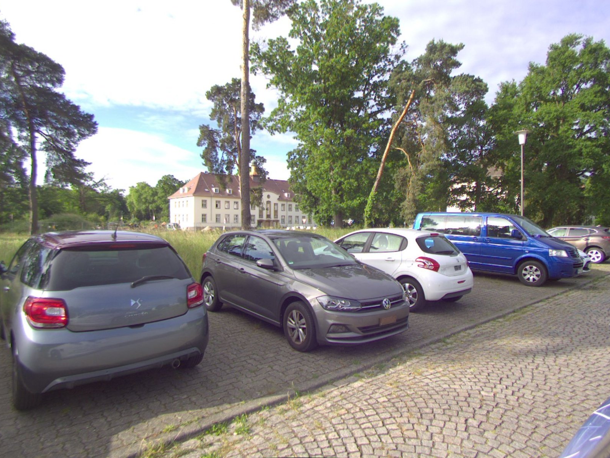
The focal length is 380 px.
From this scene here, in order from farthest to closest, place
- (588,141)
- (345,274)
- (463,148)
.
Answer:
(463,148) → (588,141) → (345,274)

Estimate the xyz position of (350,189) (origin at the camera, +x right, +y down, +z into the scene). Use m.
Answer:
(5.84, -4.88, 48.58)

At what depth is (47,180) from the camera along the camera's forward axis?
133 ft

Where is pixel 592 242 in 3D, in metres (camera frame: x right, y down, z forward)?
(12.46, 0.56, 16.53)

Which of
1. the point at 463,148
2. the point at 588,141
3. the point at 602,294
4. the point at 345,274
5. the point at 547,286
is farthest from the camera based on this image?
the point at 463,148

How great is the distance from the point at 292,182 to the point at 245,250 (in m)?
72.3

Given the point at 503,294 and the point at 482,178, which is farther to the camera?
the point at 482,178

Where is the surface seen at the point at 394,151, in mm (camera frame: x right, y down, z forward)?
(10327, -8629, 43788)

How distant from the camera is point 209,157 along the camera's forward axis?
52.3 m

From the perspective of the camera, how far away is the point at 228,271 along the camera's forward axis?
246 inches

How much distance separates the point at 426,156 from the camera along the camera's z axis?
128 ft

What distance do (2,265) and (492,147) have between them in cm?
5126

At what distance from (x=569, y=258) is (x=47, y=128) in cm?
4880

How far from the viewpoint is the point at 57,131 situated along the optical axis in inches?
1639

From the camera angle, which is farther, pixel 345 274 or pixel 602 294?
pixel 602 294

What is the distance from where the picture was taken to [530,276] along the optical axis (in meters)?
10.2

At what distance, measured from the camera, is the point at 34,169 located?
38.4 m

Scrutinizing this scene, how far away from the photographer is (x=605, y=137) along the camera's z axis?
49234 mm

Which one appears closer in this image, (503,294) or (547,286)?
(503,294)

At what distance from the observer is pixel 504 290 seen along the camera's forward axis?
30.2 feet

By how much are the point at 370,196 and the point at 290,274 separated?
37.1 metres

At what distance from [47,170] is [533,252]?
45.8 metres

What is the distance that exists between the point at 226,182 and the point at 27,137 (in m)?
23.6
